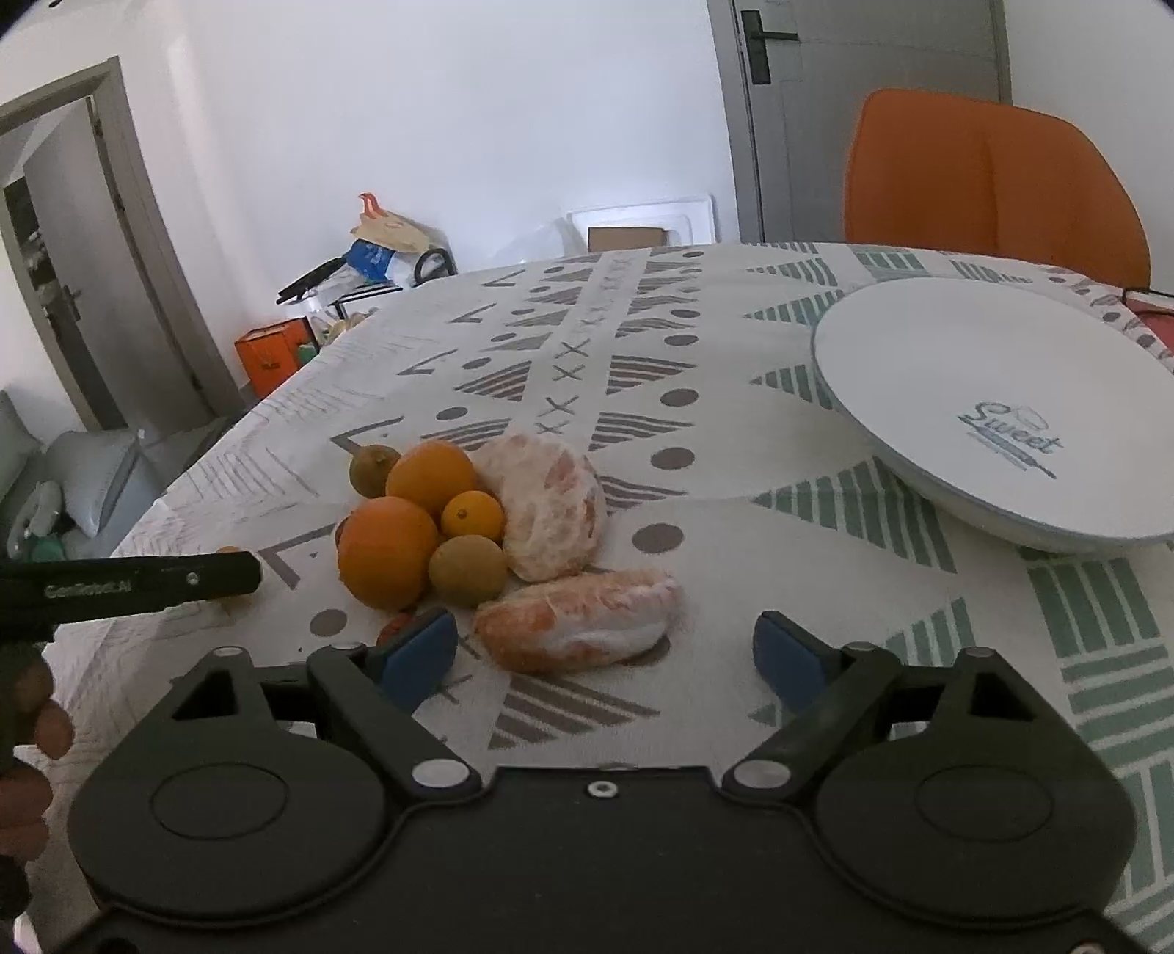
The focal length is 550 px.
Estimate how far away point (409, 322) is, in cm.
45.5
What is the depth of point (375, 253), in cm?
163.9
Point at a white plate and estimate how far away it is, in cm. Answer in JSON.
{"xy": [1025, 415], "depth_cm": 20.5}
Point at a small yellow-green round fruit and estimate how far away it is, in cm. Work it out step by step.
Location: (467, 568)
Opposite edges: (432, 585), (504, 556)
Size in the image = sqrt((504 - 432)**2 + (585 - 556)**2) = 78 px
True size ~ 2.7 cm
Depth = focal length * true size / size in the image = 550 * 2.7 / 78 = 19.0 cm
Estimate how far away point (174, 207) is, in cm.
167.6
